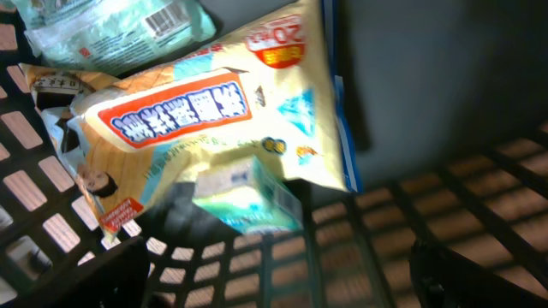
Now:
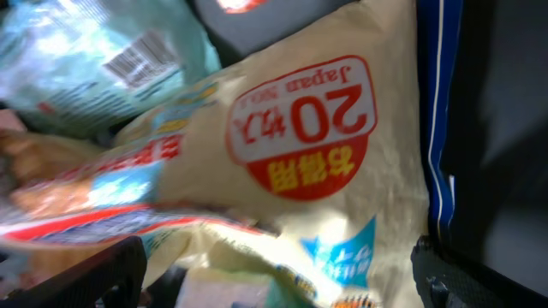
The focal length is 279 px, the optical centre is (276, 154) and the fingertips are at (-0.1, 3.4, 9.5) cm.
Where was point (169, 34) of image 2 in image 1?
[183, 4]
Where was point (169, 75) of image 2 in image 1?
[182, 29]
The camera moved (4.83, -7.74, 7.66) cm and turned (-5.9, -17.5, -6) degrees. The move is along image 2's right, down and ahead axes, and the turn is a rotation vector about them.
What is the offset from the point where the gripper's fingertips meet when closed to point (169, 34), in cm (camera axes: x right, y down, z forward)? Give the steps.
Same point in image 1: (183, 4)
Lens distortion: small
With the camera's turn undone = (183, 4) rotated by (5.9, 17.5, 6) degrees = (286, -32)
Parallax in x = 286 - 169 = 117 px
Pixels from centre = 286 - 276 = 10 px
Depth = (focal length · move right - pixels from centre · move ahead) / parallax = (279 · 4.83 - 10 · 7.66) / 117 = (1347.57 - 76.6) / 117 = 1270.97 / 117 = 10.9 cm
Right of the camera = (x - centre x) · depth / focal length = (169 - 276) · 10.9 / 279 = -4.2 cm
Down from the camera = (y - centre y) · depth / focal length = (34 - 154) · 10.9 / 279 = -4.7 cm
Offset = (right, down, depth) - fingertips = (-4.2, -4.7, 10.9) - (-0.1, 3.4, 9.5) = (-4.1, -8.1, 1.4) cm
Would the fingertips close on that exact spot? no
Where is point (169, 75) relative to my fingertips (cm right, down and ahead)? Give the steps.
Same point in image 1: (182, 29)
Lens distortion: small
With the camera's turn undone = (182, 29) rotated by (5.9, 17.5, 6) degrees = (283, -5)
Parallax in x = 283 - 169 = 114 px
Pixels from centre = 283 - 276 = 7 px
Depth = (focal length · move right - pixels from centre · move ahead) / parallax = (279 · 4.83 - 7 · 7.66) / 114 = (1347.57 - 53.62) / 114 = 1293.95 / 114 = 11.4 cm
Right of the camera = (x - centre x) · depth / focal length = (169 - 276) · 11.4 / 279 = -4.4 cm
Down from the camera = (y - centre y) · depth / focal length = (75 - 154) · 11.4 / 279 = -3.2 cm
Offset = (right, down, depth) - fingertips = (-4.4, -3.2, 11.4) - (-0.1, 3.4, 9.5) = (-4.3, -6.6, 1.9) cm
Would the fingertips close on that exact spot? no
